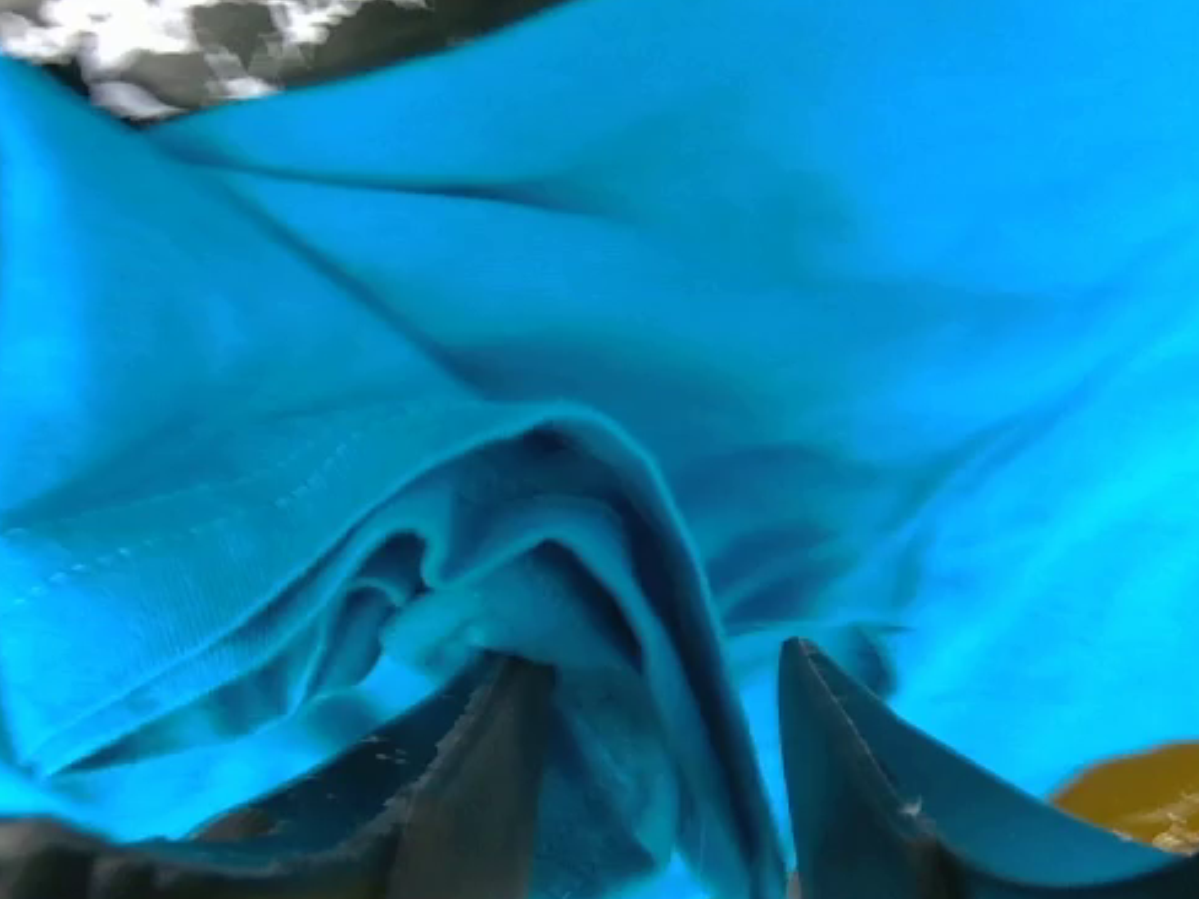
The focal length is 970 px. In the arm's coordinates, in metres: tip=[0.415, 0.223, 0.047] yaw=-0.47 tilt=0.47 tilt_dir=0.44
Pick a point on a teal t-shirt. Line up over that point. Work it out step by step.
Teal t-shirt: pixel (981, 298)
Going straight down, the gripper lands at: (659, 654)
Error right in the image ≈ 0.065 m
Error up in the image ≈ 0.044 m
Image right, in the arm's axes = (cos(yaw), sin(yaw)) = (cos(-0.47), sin(-0.47)) = (0.892, -0.453)
Image up, in the arm's axes = (-sin(yaw), cos(yaw)) = (0.453, 0.892)
Move = error right × image right + error up × image up = 0.065 × (0.892, -0.453) + 0.044 × (0.453, 0.892) = (0.078, 0.010) m
Goal = tip + move = (0.415, 0.223) + (0.078, 0.010) = (0.493, 0.233) m
Length of the move = √(0.078² + 0.010²) = 0.079 m
Lined up before moving (within 0.02 m)? 0.079 ≥ 0.02, so no
